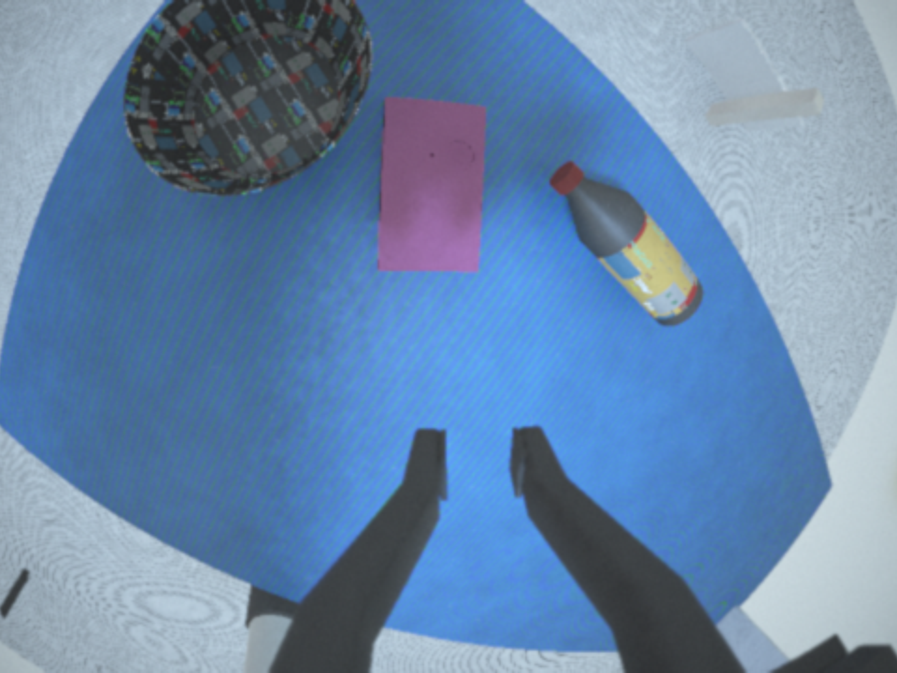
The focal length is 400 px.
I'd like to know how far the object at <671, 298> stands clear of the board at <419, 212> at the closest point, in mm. 58
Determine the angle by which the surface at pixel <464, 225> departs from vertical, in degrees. 90
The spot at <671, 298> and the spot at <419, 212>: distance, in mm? 252
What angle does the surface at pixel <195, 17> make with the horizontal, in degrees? 77
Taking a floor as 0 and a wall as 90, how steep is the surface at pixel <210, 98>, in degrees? 0
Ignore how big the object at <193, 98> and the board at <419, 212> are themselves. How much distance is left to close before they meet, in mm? 34
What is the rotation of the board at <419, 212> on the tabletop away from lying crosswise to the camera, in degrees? 87
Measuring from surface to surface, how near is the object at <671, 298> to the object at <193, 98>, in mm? 173
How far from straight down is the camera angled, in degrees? 21
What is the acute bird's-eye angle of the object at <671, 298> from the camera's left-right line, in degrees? 37
